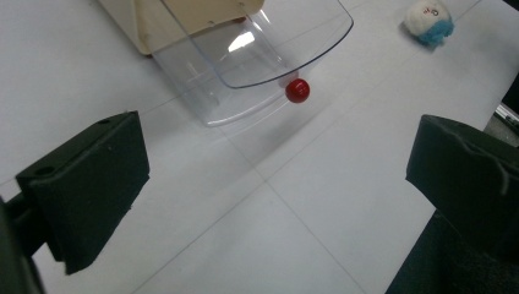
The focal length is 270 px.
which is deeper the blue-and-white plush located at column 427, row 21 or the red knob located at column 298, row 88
The blue-and-white plush
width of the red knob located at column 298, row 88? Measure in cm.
1.6 cm
